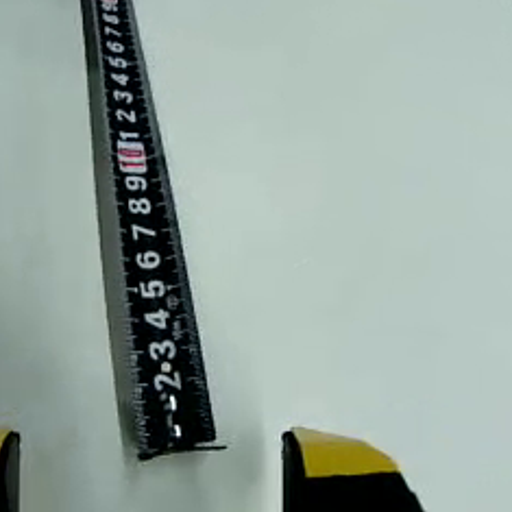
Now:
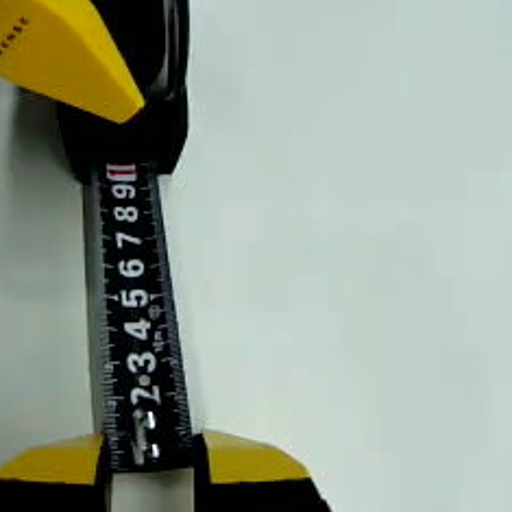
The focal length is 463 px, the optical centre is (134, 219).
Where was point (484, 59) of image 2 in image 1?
out of view
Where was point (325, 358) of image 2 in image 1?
[241, 51]
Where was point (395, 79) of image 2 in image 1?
out of view
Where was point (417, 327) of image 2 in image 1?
[311, 46]
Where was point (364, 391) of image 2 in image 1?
[272, 71]
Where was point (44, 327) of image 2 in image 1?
[52, 33]
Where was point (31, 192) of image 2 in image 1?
out of view
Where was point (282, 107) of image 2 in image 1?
out of view
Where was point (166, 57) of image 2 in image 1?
out of view
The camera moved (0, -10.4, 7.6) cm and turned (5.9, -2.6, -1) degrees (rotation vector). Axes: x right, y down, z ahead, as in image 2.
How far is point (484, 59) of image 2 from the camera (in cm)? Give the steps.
In image 1: out of view, so can't triangulate
Estimated depth ≈ 22.1 cm
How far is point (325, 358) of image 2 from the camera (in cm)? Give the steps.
In image 1: (241, 51)
Lens distortion: too large to triangulate
Estimated depth ≈ 13.7 cm
